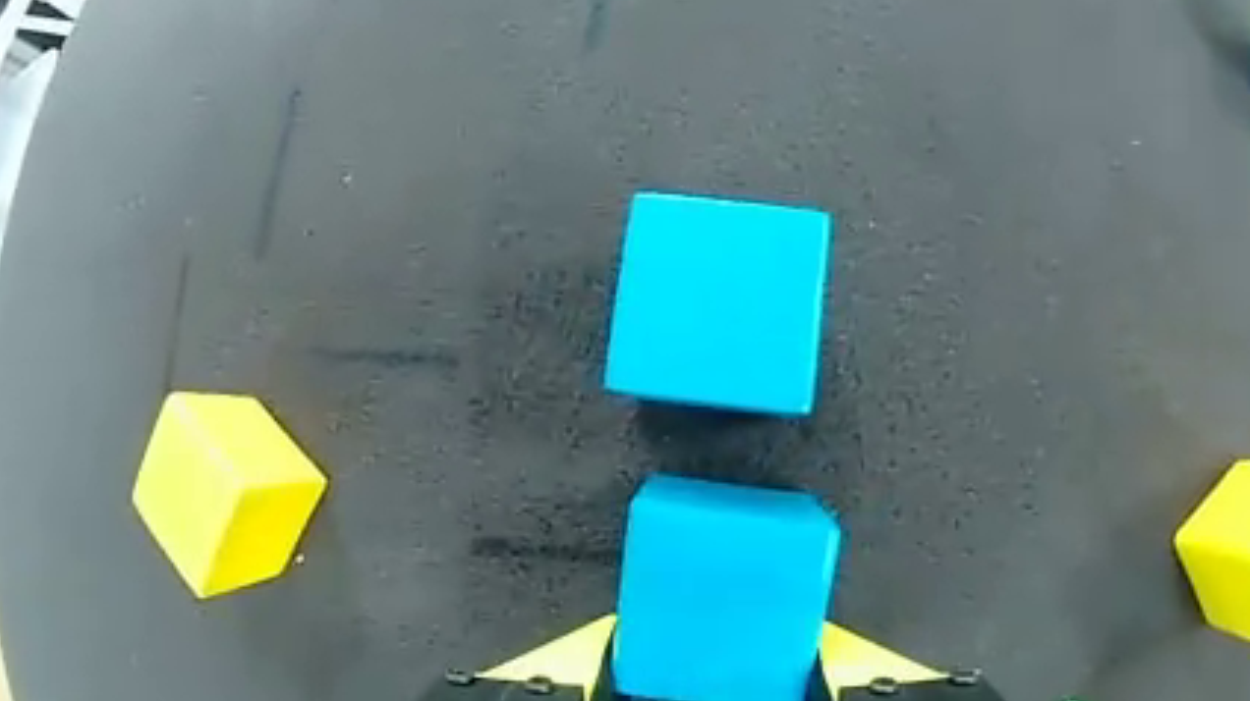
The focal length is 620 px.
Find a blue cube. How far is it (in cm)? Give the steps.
Position in the image: (729, 566)
Edge pixels: (619, 582), (827, 608)
Span in the image = sqrt((827 - 619)^2 + (608 - 582)^2) = 210 px
Actual span ≈ 2.9 cm
Depth = focal length * actual span / span in the image = 620 * 2.9 / 210 = 8.6 cm
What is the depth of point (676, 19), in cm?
12.2
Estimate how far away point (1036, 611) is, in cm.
11.1
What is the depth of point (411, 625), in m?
0.115
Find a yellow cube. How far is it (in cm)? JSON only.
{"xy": [225, 496], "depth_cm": 8.9}
